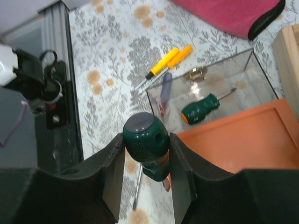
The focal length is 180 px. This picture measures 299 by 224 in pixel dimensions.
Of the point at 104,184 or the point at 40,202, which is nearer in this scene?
the point at 40,202

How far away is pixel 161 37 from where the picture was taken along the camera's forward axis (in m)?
0.458

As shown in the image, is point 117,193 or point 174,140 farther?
point 174,140

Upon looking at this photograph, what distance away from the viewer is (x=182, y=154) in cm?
10.0

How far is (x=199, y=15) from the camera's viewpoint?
43.2cm

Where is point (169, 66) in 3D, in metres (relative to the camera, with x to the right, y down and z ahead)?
(0.045, -0.109, 0.416)

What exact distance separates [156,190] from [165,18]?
412mm

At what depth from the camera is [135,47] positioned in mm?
473

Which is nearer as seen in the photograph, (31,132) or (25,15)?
(31,132)

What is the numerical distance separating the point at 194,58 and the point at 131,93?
168 millimetres

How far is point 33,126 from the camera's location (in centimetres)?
50.7

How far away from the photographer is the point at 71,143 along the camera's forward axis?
17.98 inches

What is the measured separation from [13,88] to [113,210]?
16.39 inches

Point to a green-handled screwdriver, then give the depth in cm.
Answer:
(145, 140), 12.7 cm

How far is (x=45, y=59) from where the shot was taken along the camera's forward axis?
1.820ft

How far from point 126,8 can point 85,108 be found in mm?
304

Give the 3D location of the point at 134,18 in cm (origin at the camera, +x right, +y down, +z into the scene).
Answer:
(-4.2, -26.0, 49.7)

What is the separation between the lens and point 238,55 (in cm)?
24.7
